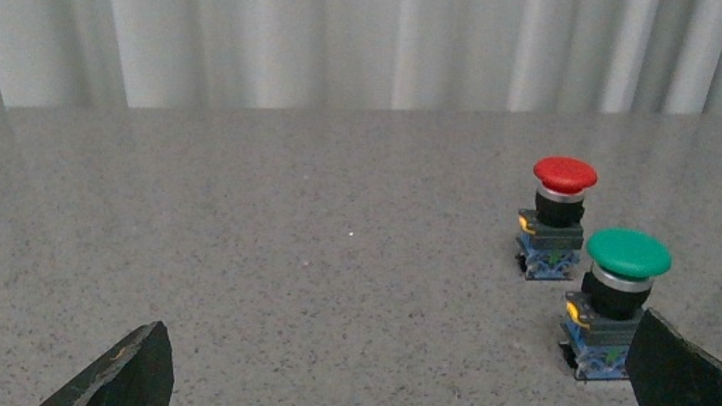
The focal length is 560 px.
> With the gripper camera view in mind, would the red-capped button at x=563, y=174 be narrower than 17 millimetres?
(A) No
(B) Yes
(A) No
> how far and which way, in camera directions (left/right, up/down, forward/back), is the red-capped button at x=563, y=174 from the green button at x=629, y=254?
(A) left 2 millimetres, up 44 millimetres, forward 75 millimetres
(B) left 2 millimetres, down 44 millimetres, forward 75 millimetres
(A) left 2 millimetres, up 44 millimetres, forward 75 millimetres
